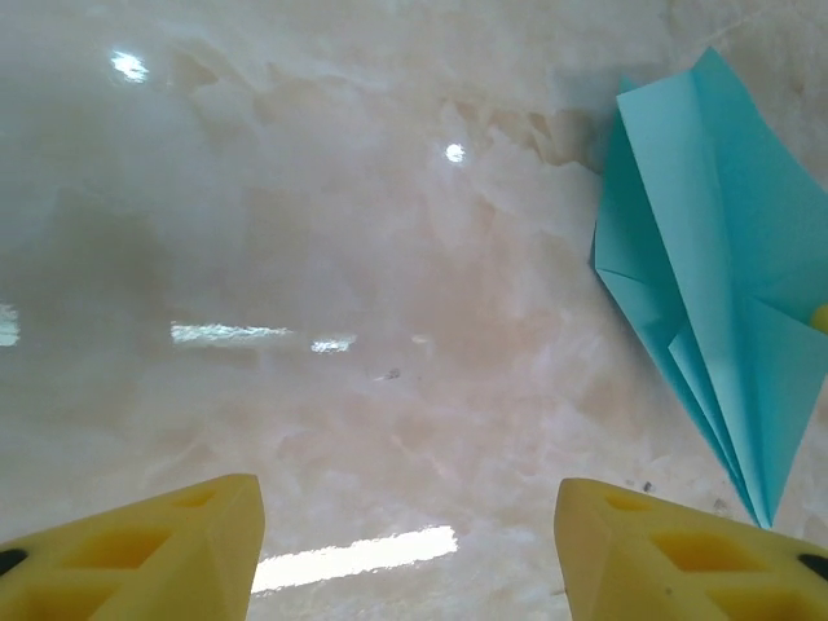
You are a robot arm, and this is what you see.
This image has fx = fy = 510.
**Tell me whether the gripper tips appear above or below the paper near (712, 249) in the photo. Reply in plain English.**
The gripper tips appear below the paper near (712, 249) in the photo.

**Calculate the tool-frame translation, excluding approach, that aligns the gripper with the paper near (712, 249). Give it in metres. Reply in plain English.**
0.120 m to the right and 0.007 m up, then it's aligned.

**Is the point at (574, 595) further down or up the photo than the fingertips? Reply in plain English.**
The point at (574, 595) is further down in the photo.

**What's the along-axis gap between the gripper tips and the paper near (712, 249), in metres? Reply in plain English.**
Close to 0.124 m.

